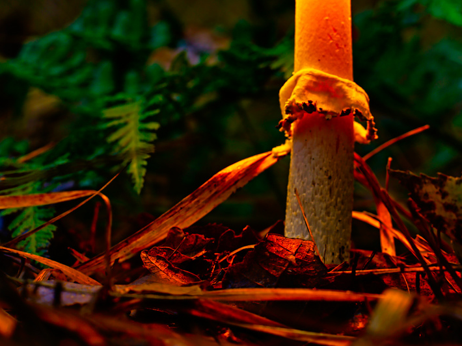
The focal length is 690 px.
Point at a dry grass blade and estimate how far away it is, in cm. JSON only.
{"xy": [240, 293], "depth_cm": 12.9}
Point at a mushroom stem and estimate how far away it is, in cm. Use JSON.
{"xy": [310, 130], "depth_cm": 17.2}
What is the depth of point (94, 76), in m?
0.206
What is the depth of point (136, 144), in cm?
16.2
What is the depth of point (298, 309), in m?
0.137
